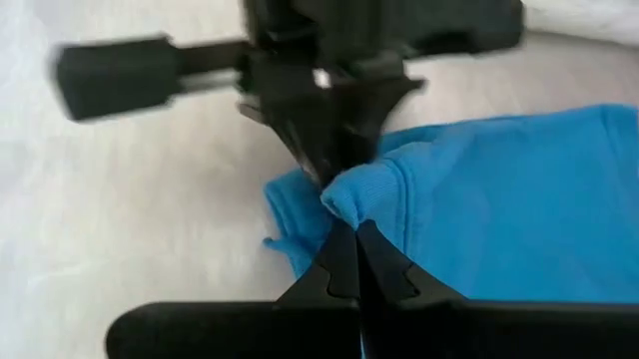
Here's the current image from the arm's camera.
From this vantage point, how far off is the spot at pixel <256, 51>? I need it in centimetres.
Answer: 12.5 centimetres
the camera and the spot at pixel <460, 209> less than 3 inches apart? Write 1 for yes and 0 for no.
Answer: 0
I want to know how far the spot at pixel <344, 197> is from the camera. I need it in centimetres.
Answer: 10.8 centimetres
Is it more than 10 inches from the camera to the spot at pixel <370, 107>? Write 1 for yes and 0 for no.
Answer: 0
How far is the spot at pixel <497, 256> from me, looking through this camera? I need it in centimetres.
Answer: 18.9 centimetres
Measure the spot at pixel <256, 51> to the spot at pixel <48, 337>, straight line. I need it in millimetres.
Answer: 168 millimetres
